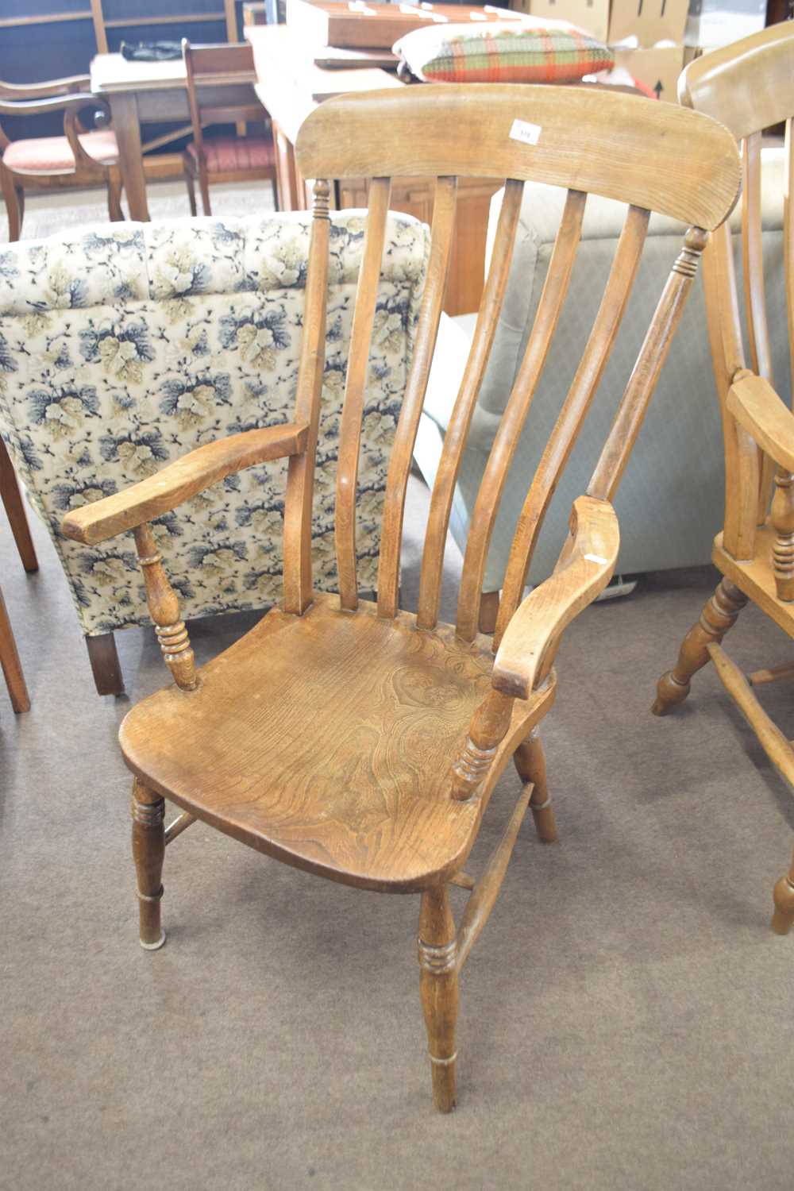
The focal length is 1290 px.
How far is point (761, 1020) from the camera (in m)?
1.59
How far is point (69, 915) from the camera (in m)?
1.73
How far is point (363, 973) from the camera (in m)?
1.66
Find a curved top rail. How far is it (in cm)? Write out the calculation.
Location: (531, 144)
Edge pixels: (306, 123), (738, 162)
Size in pixels = sqrt((738 - 306)^2 + (162 - 123)^2) = 434 px
Physical size: about 48.6 cm
Depth = focal length * physical size / size in pixels = 1290 * 48.6 / 434 = 144.5 cm
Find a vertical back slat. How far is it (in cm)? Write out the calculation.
Location: (467, 404)
Edge pixels: (420, 626), (517, 183)
Size in pixels = sqrt((517 - 420)^2 + (626 - 183)^2) = 453 px
Physical size: about 54.5 cm
Depth = focal length * physical size / size in pixels = 1290 * 54.5 / 453 = 155.2 cm
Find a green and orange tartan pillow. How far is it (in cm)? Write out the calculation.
Location: (503, 52)
Edge pixels: (395, 52), (610, 52)
Size in pixels = 610 - 395 = 215 px
Physical size: about 39.9 cm
Depth = focal length * physical size / size in pixels = 1290 * 39.9 / 215 = 239.4 cm
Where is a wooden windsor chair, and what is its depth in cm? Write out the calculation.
Location: (385, 678)
Edge pixels: (156, 942), (563, 92)
Size in pixels = sqrt((563 - 156)^2 + (942 - 92)^2) = 942 px
Physical size: about 106.7 cm
Depth = focal length * physical size / size in pixels = 1290 * 106.7 / 942 = 146.1 cm
